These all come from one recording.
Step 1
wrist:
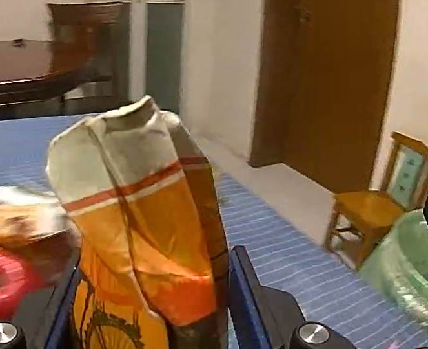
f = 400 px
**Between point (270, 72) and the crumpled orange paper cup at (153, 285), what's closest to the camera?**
the crumpled orange paper cup at (153, 285)

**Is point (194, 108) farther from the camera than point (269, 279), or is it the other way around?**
point (194, 108)

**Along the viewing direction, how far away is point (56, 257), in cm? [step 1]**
about 30.2 cm

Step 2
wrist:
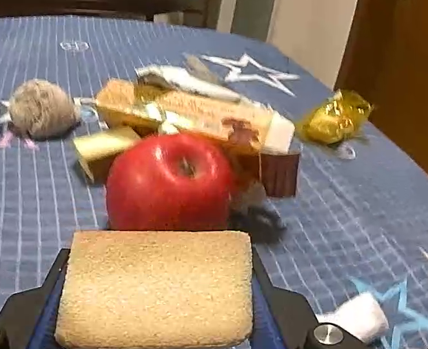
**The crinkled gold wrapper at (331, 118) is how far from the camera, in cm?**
about 40.6 cm

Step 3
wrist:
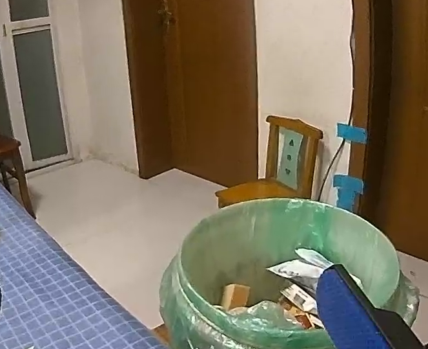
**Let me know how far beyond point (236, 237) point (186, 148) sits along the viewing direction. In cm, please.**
about 175.8 cm

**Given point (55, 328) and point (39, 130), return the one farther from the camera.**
point (39, 130)

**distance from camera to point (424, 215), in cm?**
about 134.4 cm

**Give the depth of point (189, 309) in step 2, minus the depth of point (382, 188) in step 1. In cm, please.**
-142.2 cm

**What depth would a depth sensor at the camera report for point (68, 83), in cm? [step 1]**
about 116.4 cm

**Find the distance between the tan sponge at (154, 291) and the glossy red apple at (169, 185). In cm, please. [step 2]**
about 11.9 cm

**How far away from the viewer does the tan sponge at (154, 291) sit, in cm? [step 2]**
about 9.8 cm

